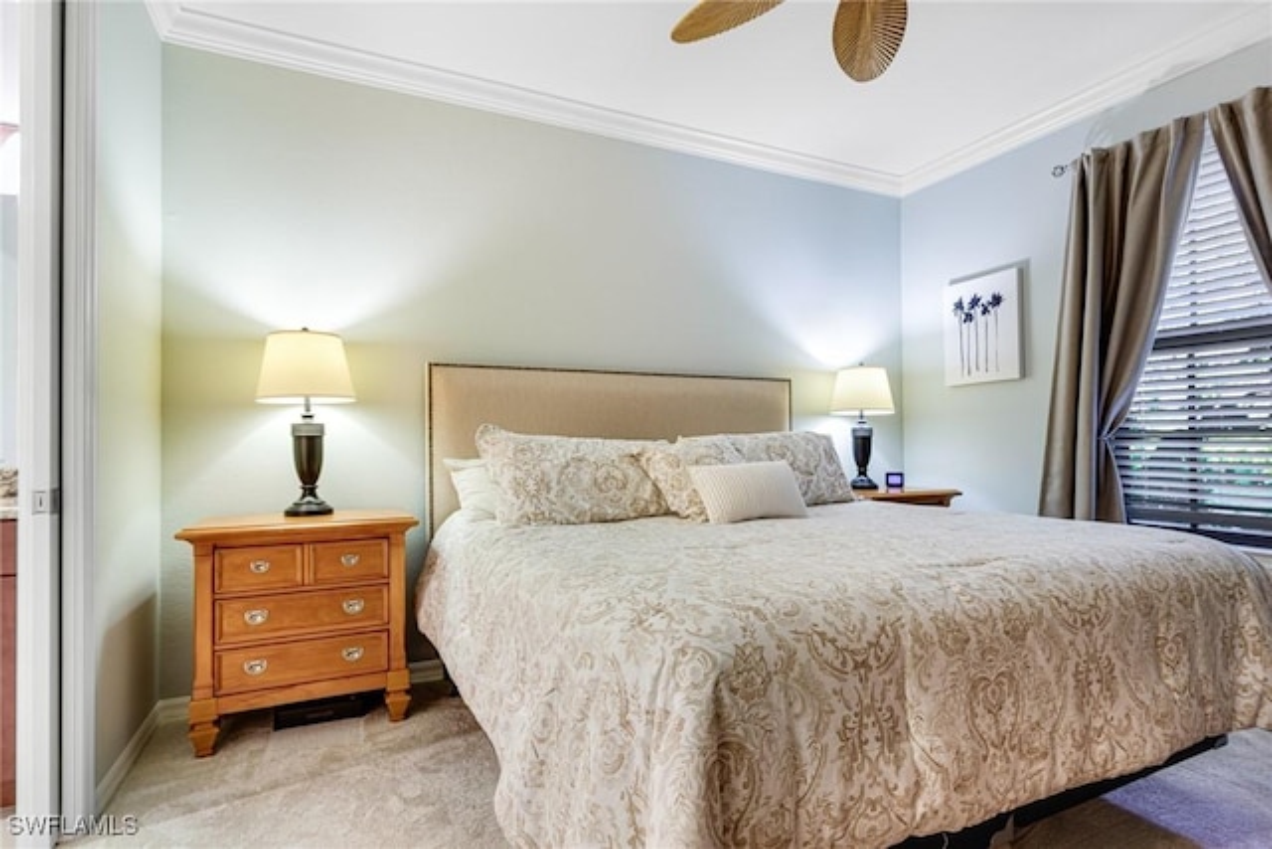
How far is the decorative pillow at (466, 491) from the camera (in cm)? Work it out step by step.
Edges: (444, 458), (494, 517)
True span ≈ 33.2 cm
Span in the image = √((494 − 444)² + (517 − 458)²) = 77 px
Focal length ≈ 620 px
Distance from the camera = focal length × true span ÷ span in the image = 620 × 33.2 ÷ 77 = 267.3 cm
